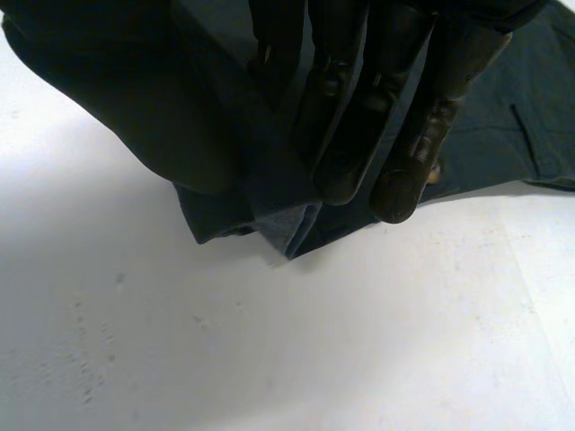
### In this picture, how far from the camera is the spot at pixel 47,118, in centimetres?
13.6 cm

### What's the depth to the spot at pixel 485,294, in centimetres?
20.2 cm

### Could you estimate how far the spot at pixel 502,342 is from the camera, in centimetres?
19.6 cm

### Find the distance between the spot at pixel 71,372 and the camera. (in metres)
0.115 m

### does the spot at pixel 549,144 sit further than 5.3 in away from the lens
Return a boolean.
true

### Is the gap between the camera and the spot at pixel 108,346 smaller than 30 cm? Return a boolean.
true

